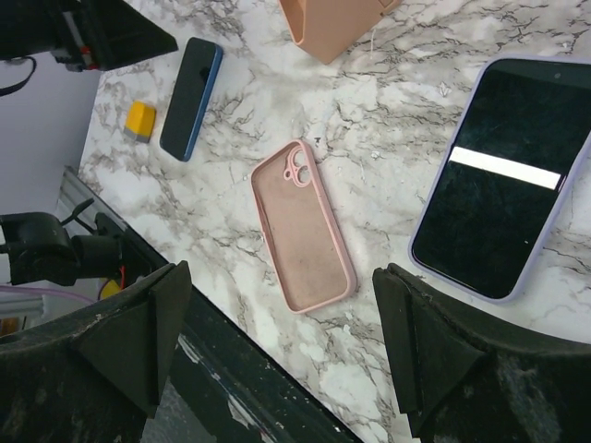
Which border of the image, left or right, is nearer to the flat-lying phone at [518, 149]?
right

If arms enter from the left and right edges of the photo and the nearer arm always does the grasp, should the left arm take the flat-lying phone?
no

